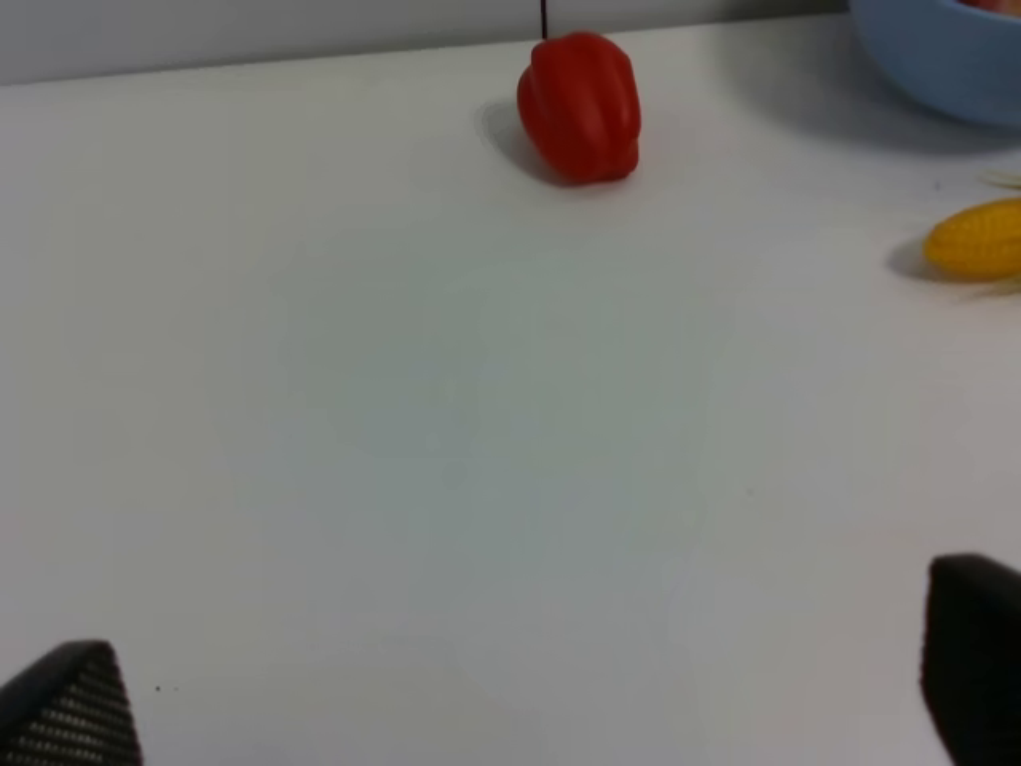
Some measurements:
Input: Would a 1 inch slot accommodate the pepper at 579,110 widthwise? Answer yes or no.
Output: no
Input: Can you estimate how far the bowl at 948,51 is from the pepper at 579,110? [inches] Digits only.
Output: 7.5
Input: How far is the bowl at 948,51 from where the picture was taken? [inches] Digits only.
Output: 19.8
